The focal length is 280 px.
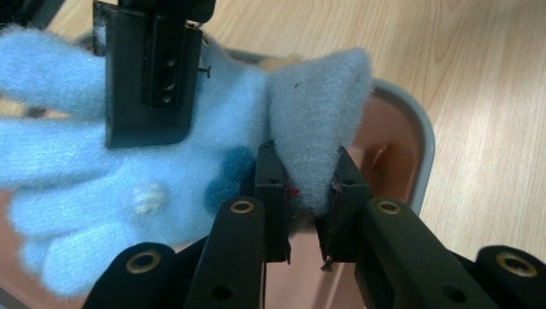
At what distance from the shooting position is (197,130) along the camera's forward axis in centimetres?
11.6

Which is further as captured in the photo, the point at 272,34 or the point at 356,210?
the point at 272,34

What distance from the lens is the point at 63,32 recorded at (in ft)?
1.203

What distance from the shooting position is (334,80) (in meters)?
0.087

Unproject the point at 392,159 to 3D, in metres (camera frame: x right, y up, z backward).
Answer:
(0.080, -0.003, -0.187)

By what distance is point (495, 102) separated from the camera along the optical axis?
8.68 inches

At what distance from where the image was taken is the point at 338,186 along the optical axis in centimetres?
7.7

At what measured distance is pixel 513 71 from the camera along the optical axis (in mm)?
225

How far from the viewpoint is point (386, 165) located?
197 mm

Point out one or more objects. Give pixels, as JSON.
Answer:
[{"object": "blue glove", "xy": [193, 174]}]

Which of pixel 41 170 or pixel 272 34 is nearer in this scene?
pixel 41 170

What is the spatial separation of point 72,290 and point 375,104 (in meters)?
0.165

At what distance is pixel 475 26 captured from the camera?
0.800 ft

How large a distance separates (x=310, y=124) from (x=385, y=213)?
0.034 m

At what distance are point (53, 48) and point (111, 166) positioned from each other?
0.135ft

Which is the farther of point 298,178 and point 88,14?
point 88,14

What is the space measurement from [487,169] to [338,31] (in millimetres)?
176

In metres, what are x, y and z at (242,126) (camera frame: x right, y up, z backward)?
(-0.012, 0.011, -0.107)
